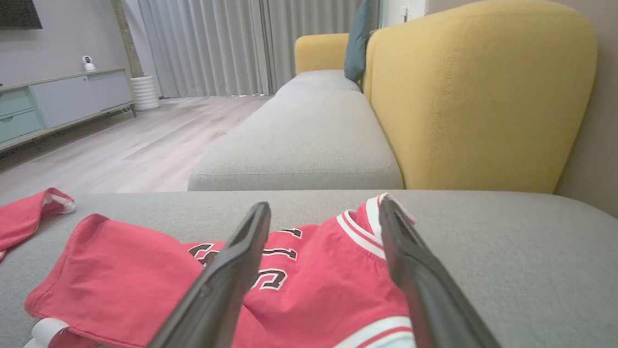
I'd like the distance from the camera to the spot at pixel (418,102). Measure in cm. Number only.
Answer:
59.2
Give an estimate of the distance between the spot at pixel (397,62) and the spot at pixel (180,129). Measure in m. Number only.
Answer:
2.107
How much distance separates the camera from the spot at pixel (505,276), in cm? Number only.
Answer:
27.7
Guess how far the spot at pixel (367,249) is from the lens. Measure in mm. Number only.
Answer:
257
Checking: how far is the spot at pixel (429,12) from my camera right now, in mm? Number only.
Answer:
1511
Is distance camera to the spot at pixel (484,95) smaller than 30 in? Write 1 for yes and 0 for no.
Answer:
1
